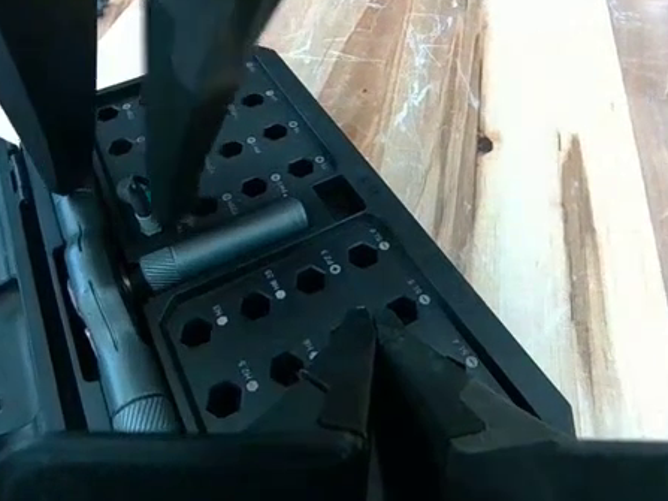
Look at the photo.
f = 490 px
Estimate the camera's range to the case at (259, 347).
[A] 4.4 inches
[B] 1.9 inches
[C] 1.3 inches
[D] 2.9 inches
[A] 4.4 inches
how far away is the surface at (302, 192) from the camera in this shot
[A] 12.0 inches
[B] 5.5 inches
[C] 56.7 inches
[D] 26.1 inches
[B] 5.5 inches
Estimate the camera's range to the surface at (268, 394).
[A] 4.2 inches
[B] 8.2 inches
[A] 4.2 inches
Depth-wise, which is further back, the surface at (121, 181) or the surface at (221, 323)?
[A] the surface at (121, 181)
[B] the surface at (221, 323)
[A] the surface at (121, 181)
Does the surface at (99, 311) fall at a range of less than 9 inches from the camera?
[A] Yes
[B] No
[A] Yes
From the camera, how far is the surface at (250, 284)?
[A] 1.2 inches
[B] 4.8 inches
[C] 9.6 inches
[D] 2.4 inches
[B] 4.8 inches
